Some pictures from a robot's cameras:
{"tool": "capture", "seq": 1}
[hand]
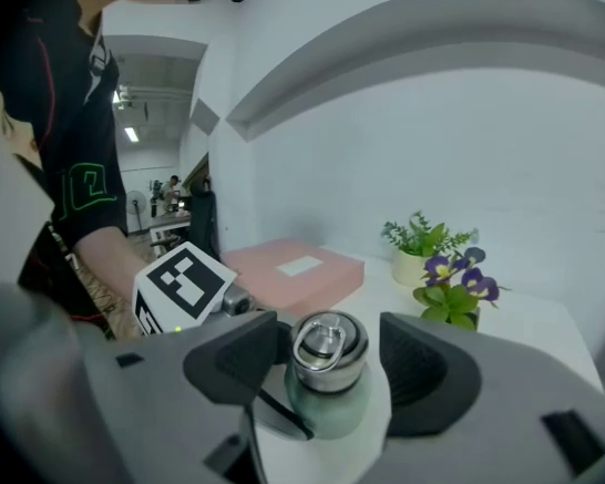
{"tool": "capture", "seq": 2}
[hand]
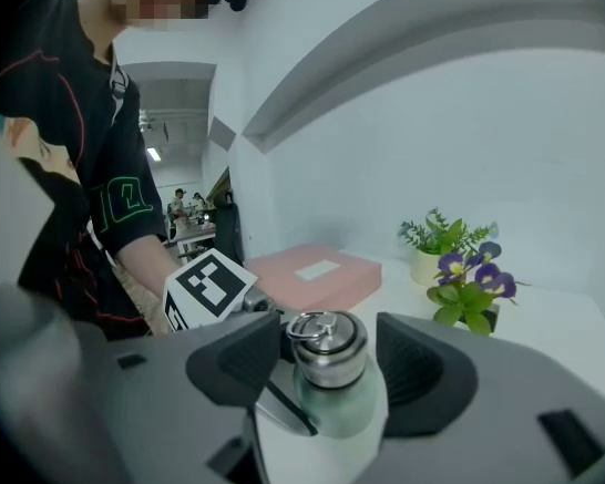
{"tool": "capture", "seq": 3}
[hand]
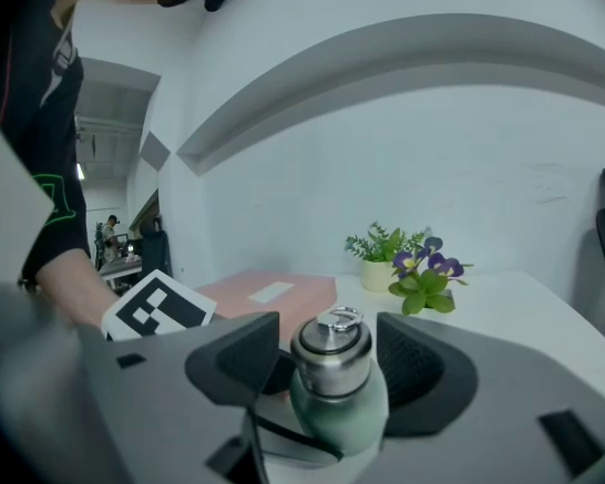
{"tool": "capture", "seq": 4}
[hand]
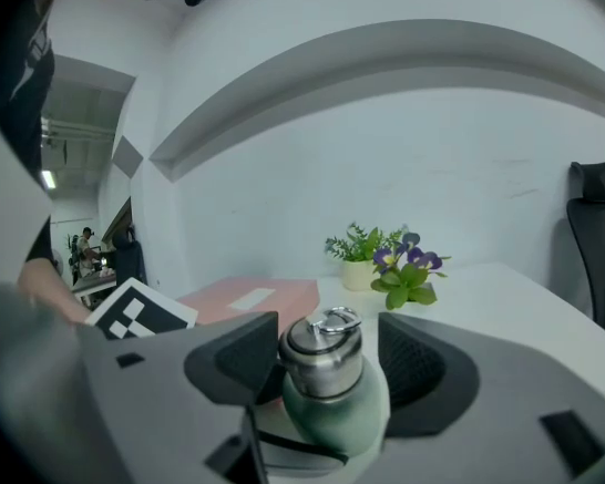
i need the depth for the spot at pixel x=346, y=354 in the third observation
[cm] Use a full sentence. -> The spot at pixel x=346, y=354 in the third observation has a depth from the camera of 8.3 cm.
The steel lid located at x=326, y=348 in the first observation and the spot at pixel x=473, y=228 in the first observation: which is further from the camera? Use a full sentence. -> Of the steel lid located at x=326, y=348 in the first observation and the spot at pixel x=473, y=228 in the first observation, the camera is farther from the spot at pixel x=473, y=228 in the first observation.
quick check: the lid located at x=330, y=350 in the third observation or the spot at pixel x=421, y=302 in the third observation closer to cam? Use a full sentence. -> Between the lid located at x=330, y=350 in the third observation and the spot at pixel x=421, y=302 in the third observation, the one more in the foreground is the lid located at x=330, y=350 in the third observation.
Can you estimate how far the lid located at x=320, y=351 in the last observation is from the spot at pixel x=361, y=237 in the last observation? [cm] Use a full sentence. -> The lid located at x=320, y=351 in the last observation lies at a distance from the spot at pixel x=361, y=237 in the last observation of about 38.7 cm.
